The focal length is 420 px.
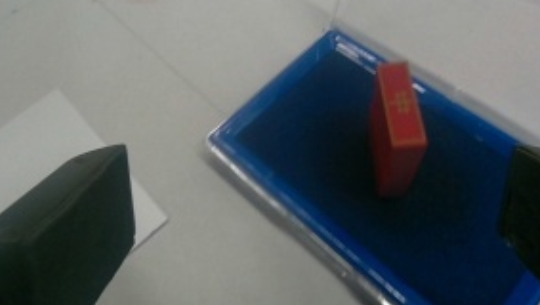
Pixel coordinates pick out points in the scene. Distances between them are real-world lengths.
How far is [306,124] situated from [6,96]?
0.168 m

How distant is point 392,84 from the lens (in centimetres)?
13.5

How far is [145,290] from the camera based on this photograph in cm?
17.0

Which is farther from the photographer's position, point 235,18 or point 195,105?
point 235,18

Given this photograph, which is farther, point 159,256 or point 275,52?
point 275,52

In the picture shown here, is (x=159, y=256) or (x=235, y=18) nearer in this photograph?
(x=159, y=256)

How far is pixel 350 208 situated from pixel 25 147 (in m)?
0.163

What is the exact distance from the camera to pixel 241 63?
220 millimetres

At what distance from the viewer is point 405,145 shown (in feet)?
0.405

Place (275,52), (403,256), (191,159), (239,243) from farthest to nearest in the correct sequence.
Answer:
(275,52), (191,159), (239,243), (403,256)

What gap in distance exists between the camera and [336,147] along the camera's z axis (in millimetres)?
172

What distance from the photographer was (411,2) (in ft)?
0.741

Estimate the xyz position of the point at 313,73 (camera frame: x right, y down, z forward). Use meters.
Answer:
(0.020, -0.037, 0.191)

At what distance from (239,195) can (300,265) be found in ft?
0.133

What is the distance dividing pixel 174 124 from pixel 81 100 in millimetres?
57

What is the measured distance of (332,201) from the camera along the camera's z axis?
161 millimetres

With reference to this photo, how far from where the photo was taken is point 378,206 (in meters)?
0.158

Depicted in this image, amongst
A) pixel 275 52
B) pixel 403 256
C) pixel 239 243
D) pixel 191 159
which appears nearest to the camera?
pixel 403 256

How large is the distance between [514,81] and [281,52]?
0.116 meters

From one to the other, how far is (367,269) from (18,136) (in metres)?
0.183

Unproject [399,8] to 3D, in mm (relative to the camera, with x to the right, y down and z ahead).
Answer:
(72, -80, 225)

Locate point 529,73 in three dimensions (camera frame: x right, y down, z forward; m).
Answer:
(0.126, -0.038, 0.196)

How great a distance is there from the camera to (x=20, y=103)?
0.737ft
